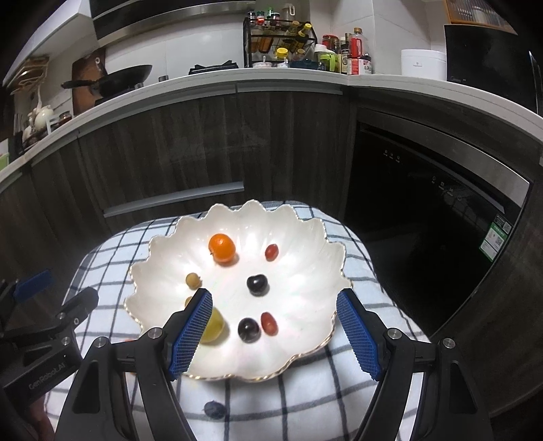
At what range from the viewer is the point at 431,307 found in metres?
0.426

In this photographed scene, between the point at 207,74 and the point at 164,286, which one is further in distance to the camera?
the point at 207,74

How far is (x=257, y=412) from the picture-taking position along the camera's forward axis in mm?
158

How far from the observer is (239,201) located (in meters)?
0.756

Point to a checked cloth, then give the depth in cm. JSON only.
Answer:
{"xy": [305, 383], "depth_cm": 18.4}

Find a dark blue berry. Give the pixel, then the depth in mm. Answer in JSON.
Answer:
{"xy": [214, 409], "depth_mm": 150}

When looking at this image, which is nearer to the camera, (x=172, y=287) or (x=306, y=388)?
(x=306, y=388)

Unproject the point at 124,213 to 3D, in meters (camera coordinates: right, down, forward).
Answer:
(-0.581, -0.078, 0.656)

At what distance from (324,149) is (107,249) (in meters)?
0.739

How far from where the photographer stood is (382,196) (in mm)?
590

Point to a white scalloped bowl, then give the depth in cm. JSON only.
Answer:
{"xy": [305, 237], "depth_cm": 31.3}

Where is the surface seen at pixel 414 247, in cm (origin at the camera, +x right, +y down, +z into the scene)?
(39.0, 3.7, 48.6)

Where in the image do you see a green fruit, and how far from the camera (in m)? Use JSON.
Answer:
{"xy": [214, 324], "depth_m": 0.207}

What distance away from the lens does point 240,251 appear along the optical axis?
13.71 inches

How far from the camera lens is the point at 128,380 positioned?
166mm

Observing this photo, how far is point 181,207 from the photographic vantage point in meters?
0.711

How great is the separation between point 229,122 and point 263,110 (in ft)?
0.374

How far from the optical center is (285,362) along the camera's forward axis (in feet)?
0.529

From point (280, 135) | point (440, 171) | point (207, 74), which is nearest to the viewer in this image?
point (440, 171)

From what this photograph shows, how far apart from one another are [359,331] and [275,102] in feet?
2.200

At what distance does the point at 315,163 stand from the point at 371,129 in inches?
9.75
